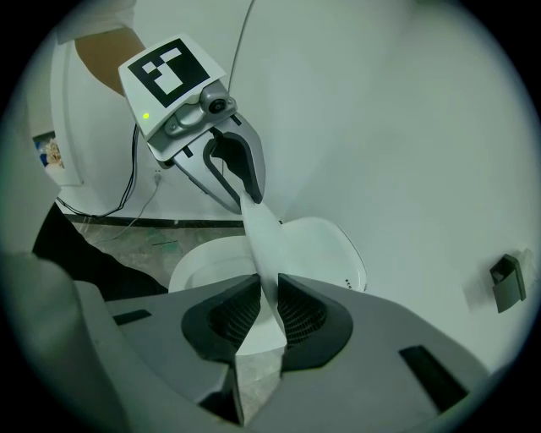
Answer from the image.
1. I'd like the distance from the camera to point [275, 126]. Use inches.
Roughly 21.0 in.
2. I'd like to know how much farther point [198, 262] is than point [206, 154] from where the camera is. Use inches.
Roughly 8.7 in.
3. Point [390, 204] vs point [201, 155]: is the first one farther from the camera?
Yes.
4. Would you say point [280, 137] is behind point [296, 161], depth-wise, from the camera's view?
No.
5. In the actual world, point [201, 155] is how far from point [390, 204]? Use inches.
Roughly 28.3 in.
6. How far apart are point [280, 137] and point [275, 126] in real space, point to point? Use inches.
Roughly 2.5 in.
